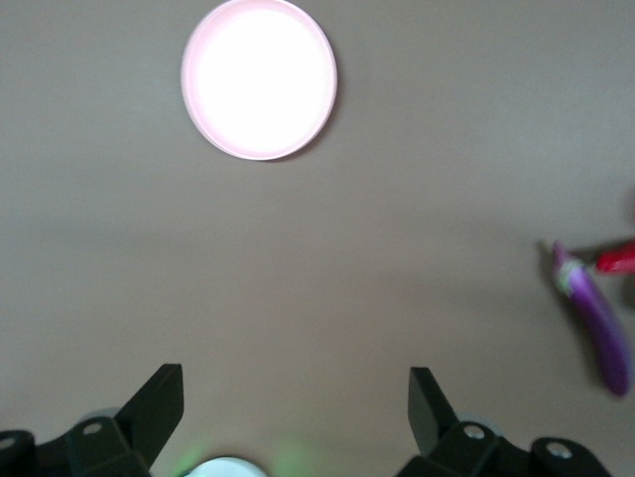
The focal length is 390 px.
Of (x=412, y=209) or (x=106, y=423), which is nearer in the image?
(x=106, y=423)

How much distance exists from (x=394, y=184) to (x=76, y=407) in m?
0.655

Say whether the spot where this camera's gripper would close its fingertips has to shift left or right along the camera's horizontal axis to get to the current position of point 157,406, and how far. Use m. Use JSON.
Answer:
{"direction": "left", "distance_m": 0.044}

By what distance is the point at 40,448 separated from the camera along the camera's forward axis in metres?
0.103

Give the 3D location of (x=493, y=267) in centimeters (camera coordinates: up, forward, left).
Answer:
(-3.5, 53.7, -24.2)

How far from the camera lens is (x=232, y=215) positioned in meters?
0.558

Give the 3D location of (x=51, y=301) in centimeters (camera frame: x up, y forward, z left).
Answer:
(-9.6, 62.1, 43.9)

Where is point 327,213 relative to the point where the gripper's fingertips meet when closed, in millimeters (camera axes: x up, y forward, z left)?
(104, 379, -20)

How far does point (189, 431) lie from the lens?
25.65 inches

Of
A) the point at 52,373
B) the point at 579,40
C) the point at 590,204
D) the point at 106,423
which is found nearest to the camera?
the point at 106,423

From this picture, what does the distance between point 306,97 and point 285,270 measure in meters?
0.243

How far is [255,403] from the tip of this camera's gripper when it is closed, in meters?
0.512

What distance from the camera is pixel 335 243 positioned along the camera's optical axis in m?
0.552

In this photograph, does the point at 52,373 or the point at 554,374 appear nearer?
the point at 554,374

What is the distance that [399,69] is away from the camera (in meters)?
0.493

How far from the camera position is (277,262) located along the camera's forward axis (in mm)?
567

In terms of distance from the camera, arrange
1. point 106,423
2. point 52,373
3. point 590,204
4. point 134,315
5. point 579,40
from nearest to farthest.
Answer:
point 106,423, point 579,40, point 590,204, point 134,315, point 52,373

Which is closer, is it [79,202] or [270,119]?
[270,119]

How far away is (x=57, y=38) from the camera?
52.8 cm

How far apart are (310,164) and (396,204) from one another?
131 millimetres

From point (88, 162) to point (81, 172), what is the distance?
0.064 ft

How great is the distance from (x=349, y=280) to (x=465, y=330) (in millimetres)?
185

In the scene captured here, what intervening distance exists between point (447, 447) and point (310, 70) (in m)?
0.487

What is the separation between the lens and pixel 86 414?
66.4 centimetres

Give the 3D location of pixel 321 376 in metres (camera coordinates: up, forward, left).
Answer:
(-0.208, 0.601, -0.002)

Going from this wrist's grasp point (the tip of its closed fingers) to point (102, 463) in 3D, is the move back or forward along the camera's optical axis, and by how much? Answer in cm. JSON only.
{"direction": "back", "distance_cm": 7.9}

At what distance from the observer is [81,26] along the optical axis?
0.521 m
